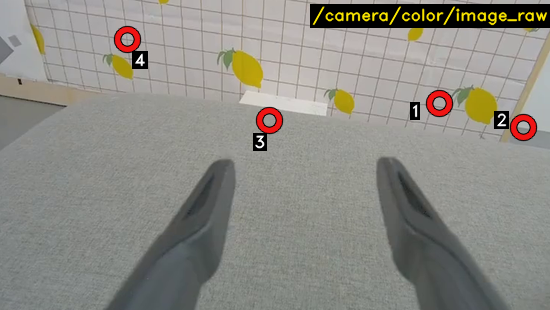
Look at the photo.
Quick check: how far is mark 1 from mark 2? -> 39.6 cm
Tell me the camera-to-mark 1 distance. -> 89.6 cm
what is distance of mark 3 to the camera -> 40.4 cm
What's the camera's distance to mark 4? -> 94.9 cm
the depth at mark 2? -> 107.6 cm
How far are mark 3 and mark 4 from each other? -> 71.2 cm
